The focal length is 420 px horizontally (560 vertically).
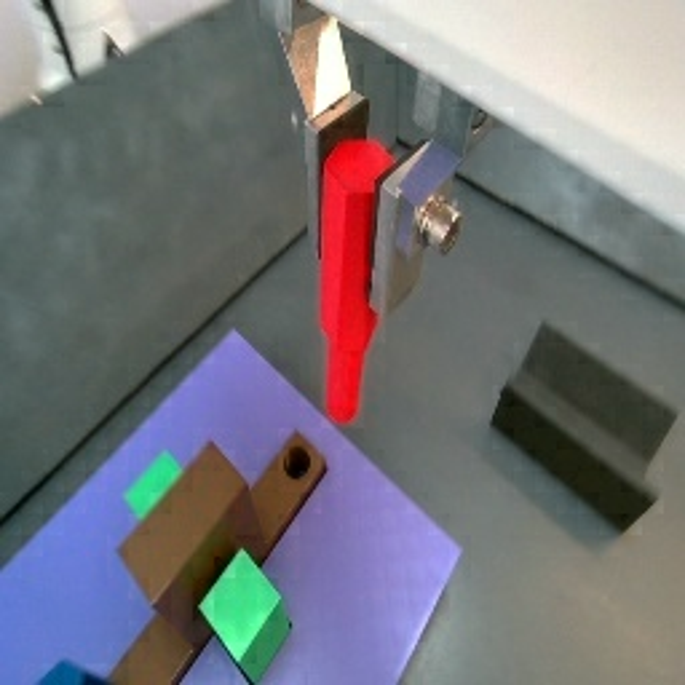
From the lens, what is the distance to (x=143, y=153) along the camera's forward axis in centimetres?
41.4

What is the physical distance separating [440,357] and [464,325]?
0.044 m

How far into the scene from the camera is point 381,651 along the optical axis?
25.2cm

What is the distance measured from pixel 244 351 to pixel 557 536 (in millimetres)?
283

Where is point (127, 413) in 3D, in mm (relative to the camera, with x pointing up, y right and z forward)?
(-49, -198, 399)

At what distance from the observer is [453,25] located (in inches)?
2.96

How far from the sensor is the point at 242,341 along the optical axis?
0.369 metres

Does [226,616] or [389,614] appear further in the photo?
[389,614]

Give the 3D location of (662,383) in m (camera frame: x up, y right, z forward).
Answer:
(-0.028, 0.320, 0.405)

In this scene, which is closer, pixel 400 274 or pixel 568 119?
pixel 568 119

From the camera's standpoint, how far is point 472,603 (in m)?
0.314

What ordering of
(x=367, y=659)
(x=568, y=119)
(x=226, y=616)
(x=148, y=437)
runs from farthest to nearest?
(x=148, y=437) → (x=367, y=659) → (x=226, y=616) → (x=568, y=119)

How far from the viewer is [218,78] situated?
1.498ft

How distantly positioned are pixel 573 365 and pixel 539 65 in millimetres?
371

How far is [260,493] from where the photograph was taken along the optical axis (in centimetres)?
29.1

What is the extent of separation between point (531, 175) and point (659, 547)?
0.338 metres

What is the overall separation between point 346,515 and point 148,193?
12.03 inches

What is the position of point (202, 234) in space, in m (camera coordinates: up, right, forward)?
(0.089, -0.140, 0.444)

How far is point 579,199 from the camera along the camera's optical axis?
0.494 meters

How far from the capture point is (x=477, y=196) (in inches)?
21.74

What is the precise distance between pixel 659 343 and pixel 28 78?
93.4 cm

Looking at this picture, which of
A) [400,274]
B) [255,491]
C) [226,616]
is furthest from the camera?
[255,491]

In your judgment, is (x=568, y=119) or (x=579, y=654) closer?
(x=568, y=119)
